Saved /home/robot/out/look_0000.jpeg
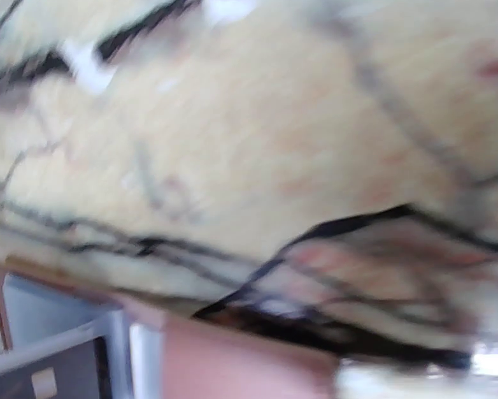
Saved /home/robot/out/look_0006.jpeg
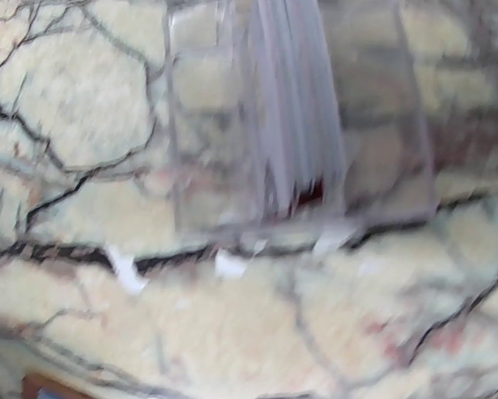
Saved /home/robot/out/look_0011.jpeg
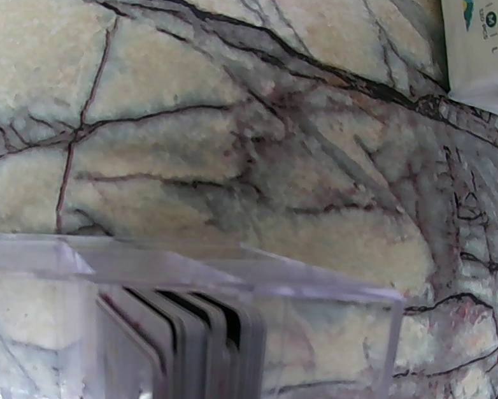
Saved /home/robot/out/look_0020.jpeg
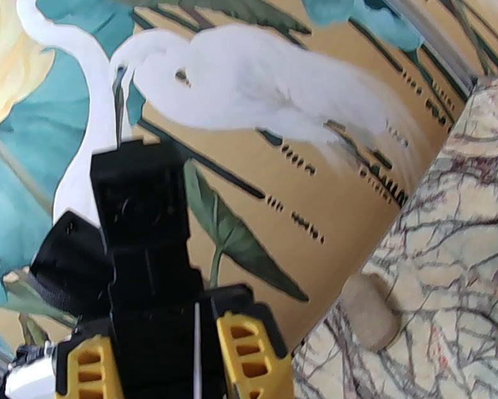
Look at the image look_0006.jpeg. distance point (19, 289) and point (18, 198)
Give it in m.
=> 0.06 m
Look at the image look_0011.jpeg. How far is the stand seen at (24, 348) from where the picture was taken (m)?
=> 0.13 m
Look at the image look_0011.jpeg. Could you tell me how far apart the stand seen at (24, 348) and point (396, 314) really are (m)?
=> 0.14 m
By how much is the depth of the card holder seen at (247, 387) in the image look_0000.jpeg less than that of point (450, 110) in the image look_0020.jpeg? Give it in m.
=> 0.69 m
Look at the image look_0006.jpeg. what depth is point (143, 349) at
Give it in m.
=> 0.22 m
